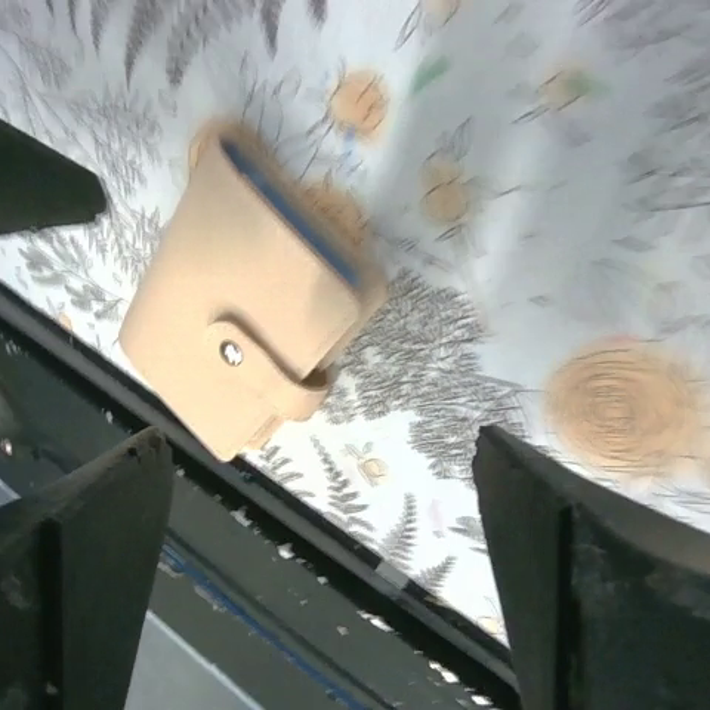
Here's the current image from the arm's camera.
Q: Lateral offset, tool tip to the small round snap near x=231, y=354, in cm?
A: Left: 3.3 centimeters
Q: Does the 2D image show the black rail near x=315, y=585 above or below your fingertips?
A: Below
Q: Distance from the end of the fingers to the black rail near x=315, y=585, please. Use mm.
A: Roughly 157 millimeters
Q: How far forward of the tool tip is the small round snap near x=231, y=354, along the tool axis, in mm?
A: Roughly 69 millimeters
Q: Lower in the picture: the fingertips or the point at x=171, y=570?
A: The point at x=171, y=570
